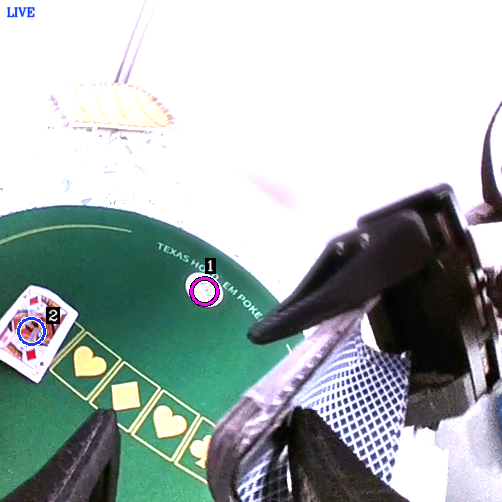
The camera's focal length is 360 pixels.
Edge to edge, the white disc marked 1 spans 4.7 centimetres.
